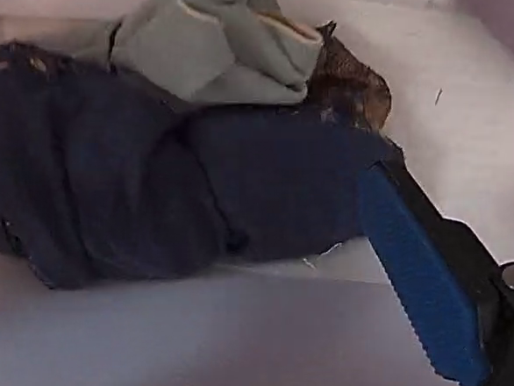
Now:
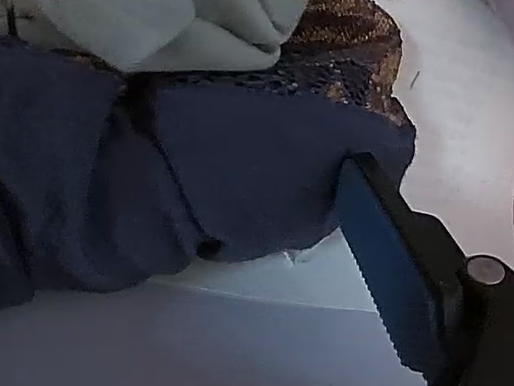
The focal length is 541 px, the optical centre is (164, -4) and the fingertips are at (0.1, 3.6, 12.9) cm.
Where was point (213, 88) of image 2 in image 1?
[253, 114]
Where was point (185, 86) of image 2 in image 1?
[227, 109]
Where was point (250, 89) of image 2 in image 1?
[282, 115]
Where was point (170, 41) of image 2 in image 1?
[215, 78]
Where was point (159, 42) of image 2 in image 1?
[206, 79]
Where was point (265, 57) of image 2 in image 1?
[295, 94]
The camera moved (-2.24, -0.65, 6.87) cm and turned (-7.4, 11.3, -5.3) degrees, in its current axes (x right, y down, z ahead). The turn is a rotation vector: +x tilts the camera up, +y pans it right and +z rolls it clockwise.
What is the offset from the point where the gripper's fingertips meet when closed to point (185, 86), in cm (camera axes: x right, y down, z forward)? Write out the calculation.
In image 1: (227, 109)
Lens distortion: small
Corrected for the turn = (227, 109) rotated by (7.4, -11.3, 5.3) degrees = (112, 38)
Shift in x = 112 - 185 = -73 px
Pixels from centre = 112 - 164 = -52 px
Depth = (focal length × move right - pixels from centre × move ahead) / shift = (541 × (-2.24) - (-52) × 6.87) / (-73) = (-1211.84 - (-357.24)) / (-73) = -854.6 / (-73) = 11.7 cm
Right of the camera = (x - centre x) × depth / focal length = (185 - 164) × 11.7 / 541 = 0.5 cm
Down from the camera = (y - centre y) × depth / focal length = (86 - (-4)) × 11.7 / 541 = 1.9 cm
Offset = (right, down, depth) - fingertips = (0.5, 1.9, 11.7) - (0.1, 3.6, 12.9) = (0.4, -1.7, -1.2) cm
Would closing now pinch that exact spot? no
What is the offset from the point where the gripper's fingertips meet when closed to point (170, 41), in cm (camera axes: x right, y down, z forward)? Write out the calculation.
In image 1: (215, 78)
Lens distortion: small
Corrected for the turn = (215, 78) rotated by (7.4, -11.3, 5.3) degrees = (103, 7)
Shift in x = 103 - 170 = -67 px
Pixels from centre = 103 - 164 = -61 px
Depth = (focal length × move right - pixels from centre × move ahead) / shift = (541 × (-2.24) - (-61) × 6.87) / (-67) = (-1211.84 - (-419.07)) / (-67) = -792.77 / (-67) = 11.8 cm
Right of the camera = (x - centre x) × depth / focal length = (170 - 164) × 11.8 / 541 = 0.1 cm
Down from the camera = (y - centre y) × depth / focal length = (41 - (-4)) × 11.8 / 541 = 1.0 cm
Offset = (right, down, depth) - fingertips = (0.1, 1.0, 11.8) - (0.1, 3.6, 12.9) = (0.0, -2.6, -1.1) cm
Would closing now pinch that exact spot? no
